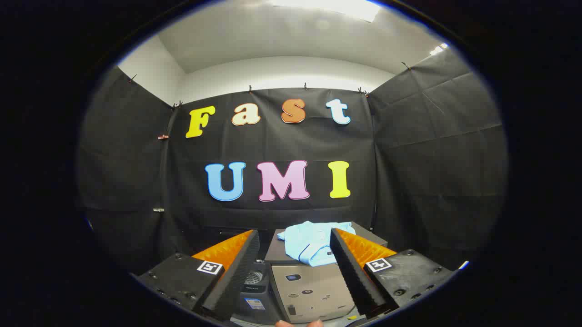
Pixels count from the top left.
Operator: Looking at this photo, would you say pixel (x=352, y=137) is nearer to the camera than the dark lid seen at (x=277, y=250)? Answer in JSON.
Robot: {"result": false}
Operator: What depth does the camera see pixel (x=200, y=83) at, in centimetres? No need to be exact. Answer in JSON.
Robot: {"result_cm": 119}
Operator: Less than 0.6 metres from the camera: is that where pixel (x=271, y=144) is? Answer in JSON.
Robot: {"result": false}
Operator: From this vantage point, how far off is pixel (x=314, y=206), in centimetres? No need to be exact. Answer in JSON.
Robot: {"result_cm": 105}
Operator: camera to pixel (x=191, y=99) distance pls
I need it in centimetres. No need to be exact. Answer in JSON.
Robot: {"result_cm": 115}
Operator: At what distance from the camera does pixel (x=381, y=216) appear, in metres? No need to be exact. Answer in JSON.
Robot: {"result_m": 1.02}
